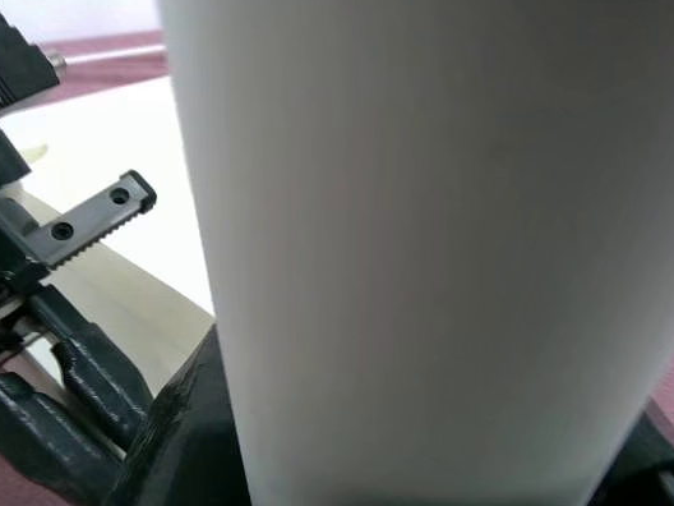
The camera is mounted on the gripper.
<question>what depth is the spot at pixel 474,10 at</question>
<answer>4.0 cm</answer>
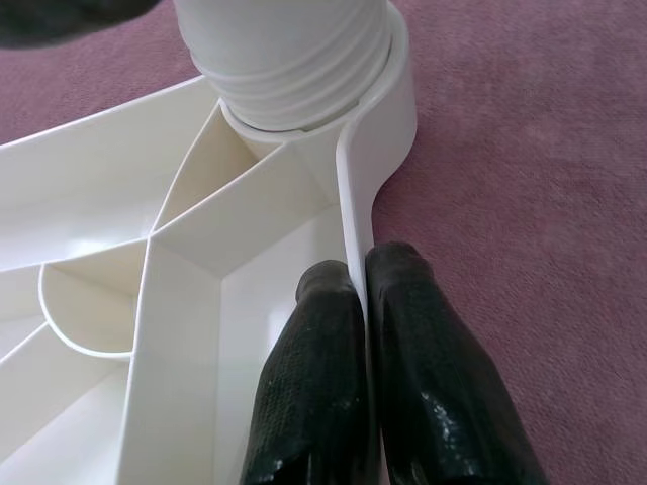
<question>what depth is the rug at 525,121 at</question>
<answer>13.9 cm</answer>
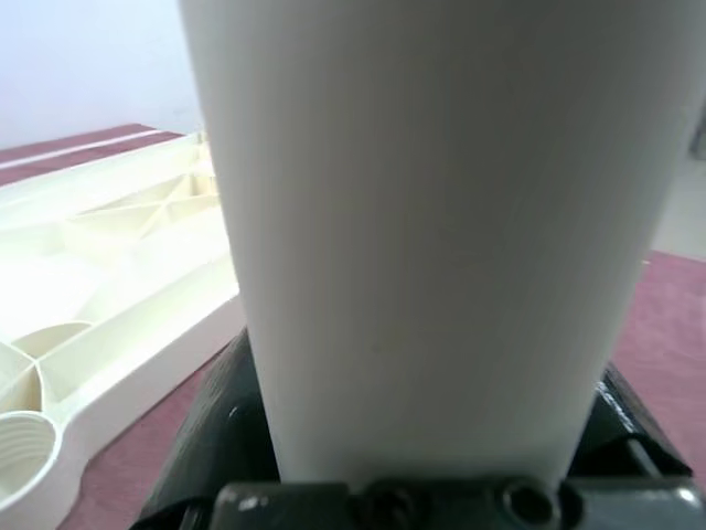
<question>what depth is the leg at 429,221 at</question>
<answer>4.7 cm</answer>
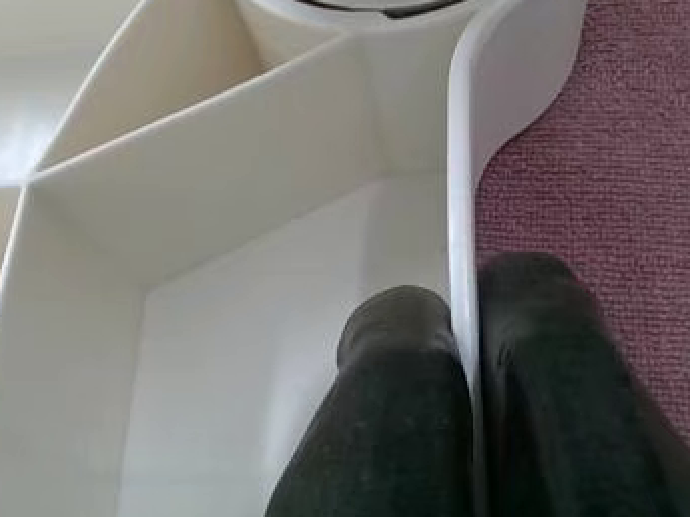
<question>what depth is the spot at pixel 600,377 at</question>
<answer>6.4 cm</answer>
